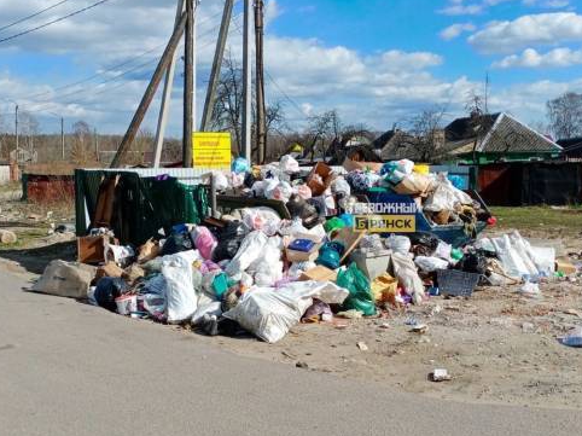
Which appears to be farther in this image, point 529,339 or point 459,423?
point 529,339

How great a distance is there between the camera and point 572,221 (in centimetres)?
2066

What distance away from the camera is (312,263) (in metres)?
9.41

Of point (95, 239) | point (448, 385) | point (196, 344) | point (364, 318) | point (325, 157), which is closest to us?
point (448, 385)

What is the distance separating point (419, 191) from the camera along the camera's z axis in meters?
11.8

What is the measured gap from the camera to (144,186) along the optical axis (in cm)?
1301

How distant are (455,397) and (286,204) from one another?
6.14 meters

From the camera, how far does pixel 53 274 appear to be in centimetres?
1000

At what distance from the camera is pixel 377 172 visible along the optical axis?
12880 millimetres

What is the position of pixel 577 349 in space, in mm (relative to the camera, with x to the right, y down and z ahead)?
(2695, 1240, 7006)

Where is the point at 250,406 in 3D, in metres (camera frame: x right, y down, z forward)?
(-0.29, 1.35, 5.23)

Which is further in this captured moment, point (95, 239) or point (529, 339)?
point (95, 239)

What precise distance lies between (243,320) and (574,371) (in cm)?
326

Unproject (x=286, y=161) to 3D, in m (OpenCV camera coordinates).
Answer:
(-0.08, -1.06, 13.76)

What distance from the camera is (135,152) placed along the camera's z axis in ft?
153

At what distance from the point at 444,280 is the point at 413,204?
70.4 inches

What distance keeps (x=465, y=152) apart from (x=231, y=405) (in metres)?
46.6

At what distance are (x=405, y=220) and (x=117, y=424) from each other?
7341 mm

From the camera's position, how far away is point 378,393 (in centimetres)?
564

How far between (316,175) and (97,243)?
3879mm

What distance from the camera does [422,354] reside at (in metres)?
6.97

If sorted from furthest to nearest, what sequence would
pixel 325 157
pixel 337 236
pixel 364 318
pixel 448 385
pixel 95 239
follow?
pixel 325 157, pixel 95 239, pixel 337 236, pixel 364 318, pixel 448 385
